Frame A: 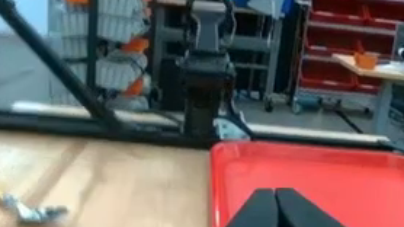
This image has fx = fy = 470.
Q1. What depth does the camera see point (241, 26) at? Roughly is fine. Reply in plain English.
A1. The depth is 4.25 m.

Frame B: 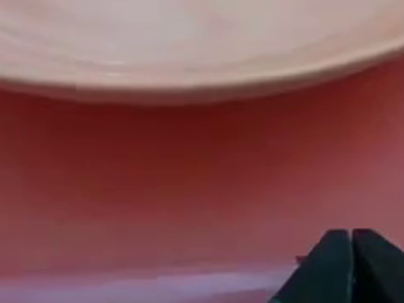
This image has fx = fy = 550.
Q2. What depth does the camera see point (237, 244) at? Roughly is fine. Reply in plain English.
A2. About 0.13 m.

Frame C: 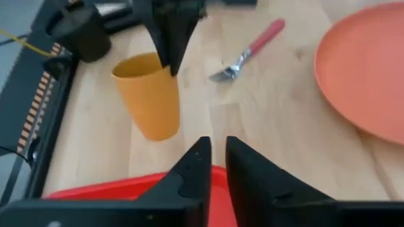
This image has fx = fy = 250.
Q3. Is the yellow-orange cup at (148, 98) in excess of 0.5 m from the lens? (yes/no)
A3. No

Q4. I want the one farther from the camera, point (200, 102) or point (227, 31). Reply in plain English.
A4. Point (227, 31), it's more distant.

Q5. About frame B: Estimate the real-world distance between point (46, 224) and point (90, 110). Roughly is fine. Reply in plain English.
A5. Approximately 0.03 m.

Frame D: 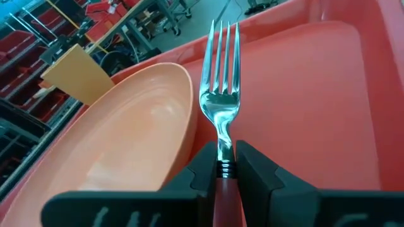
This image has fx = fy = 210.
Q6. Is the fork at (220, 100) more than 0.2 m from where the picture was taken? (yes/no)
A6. No

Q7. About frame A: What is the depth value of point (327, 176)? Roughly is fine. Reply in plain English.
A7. Maybe 0.68 m.

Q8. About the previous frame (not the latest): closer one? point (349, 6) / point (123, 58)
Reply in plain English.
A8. The nearer one is point (349, 6).

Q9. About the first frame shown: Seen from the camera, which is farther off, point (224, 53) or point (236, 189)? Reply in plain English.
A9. Point (224, 53).

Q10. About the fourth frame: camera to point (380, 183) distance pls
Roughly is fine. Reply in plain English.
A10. It's about 0.09 m away.

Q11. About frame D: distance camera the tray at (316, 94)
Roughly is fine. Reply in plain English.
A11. About 0.14 m from the camera.

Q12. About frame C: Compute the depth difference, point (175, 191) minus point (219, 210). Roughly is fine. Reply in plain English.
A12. Something like -0.26 m.

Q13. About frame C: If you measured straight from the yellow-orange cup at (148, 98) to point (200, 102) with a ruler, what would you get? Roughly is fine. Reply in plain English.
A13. Roughly 0.15 m in a straight line.

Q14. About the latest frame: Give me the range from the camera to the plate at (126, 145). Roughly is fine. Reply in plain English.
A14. About 0.24 m.

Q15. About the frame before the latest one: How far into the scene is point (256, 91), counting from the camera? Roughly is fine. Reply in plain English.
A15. It's 0.41 m away.

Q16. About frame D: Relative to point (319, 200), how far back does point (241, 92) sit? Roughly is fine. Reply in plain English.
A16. 0.15 m more distance.

